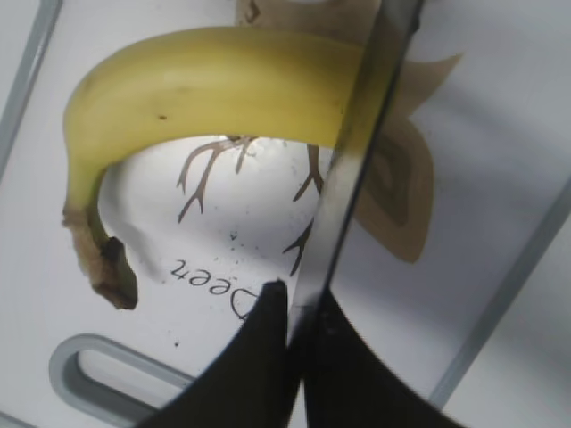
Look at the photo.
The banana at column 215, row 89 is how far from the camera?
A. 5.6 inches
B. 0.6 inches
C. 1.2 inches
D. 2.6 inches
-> A
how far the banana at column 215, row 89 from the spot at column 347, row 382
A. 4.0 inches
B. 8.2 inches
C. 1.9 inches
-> A
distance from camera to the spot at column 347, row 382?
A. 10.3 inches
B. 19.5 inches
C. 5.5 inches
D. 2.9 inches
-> D
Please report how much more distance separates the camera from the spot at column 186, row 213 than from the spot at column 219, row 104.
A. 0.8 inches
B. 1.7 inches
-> B
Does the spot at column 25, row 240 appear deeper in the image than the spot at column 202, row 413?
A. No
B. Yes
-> B
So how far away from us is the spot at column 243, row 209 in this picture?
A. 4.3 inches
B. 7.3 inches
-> B
